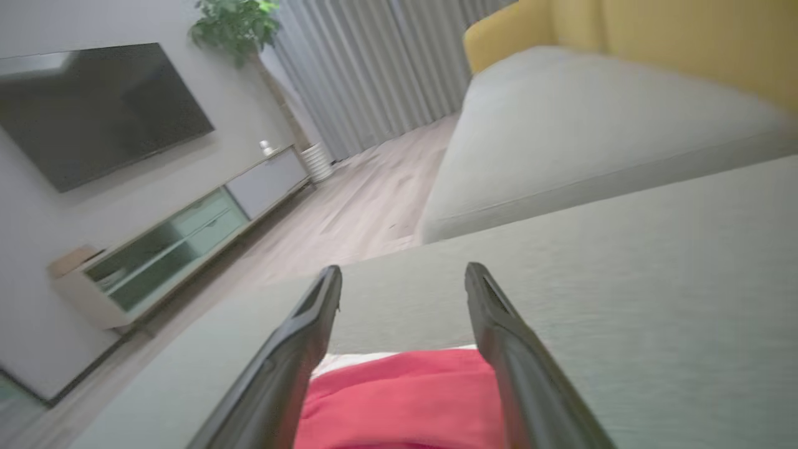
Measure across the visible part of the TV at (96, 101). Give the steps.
Real span ≈ 75.3 cm
Edges: (75, 50), (123, 167)
Span in pixels = √((123 - 75)² + (167 - 50)²) = 126 px
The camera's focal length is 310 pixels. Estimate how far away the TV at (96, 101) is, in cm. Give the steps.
Depth = focal length · real span / span in pixels = 310 · 75.3 / 126 = 185.3 cm
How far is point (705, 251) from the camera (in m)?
0.198
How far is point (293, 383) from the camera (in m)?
0.070
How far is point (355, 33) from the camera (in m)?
3.220
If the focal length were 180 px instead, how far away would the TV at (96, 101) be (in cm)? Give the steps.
Depth = focal length · real span / span in pixels = 180 · 75.3 / 126 = 107.6 cm
